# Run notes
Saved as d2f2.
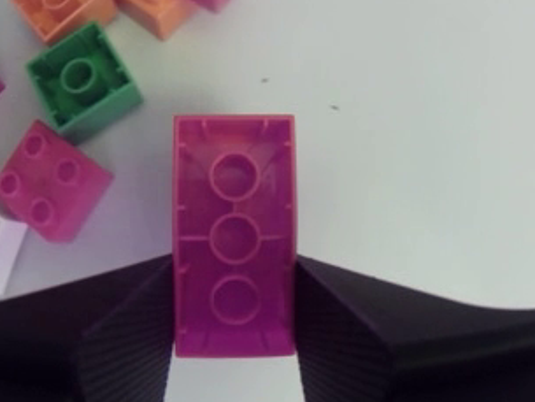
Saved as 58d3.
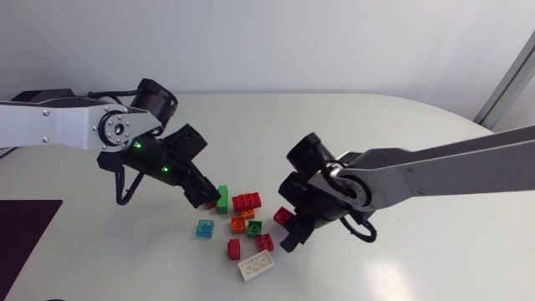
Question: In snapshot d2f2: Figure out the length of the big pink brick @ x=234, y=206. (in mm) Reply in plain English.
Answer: Around 63 millimeters, longest side.

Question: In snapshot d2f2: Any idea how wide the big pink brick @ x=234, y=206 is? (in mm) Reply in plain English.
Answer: I'd put it at 31 millimeters.

